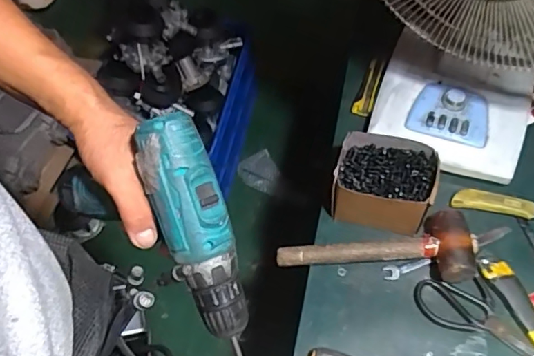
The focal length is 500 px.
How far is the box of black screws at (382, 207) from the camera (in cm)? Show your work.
Endpoints: (333, 171), (436, 194)
Physical size ≈ 15.4 cm
Size in the image = √((436 - 333)² + (194 - 171)²) = 106 px
Distance = focal length × physical size / size in the image = 500 × 15.4 / 106 = 72.6 cm
